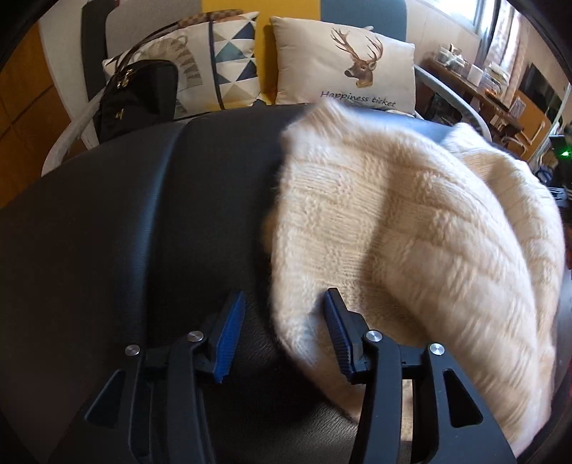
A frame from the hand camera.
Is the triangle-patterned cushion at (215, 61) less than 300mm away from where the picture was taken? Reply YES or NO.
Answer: NO
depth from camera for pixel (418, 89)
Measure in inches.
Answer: about 34.9in
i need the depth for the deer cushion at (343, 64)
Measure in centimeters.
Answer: about 46.7cm
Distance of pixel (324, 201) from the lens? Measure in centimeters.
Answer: about 13.5cm
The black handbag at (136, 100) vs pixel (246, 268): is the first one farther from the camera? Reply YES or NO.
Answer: YES
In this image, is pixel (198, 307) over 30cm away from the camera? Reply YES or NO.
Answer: NO
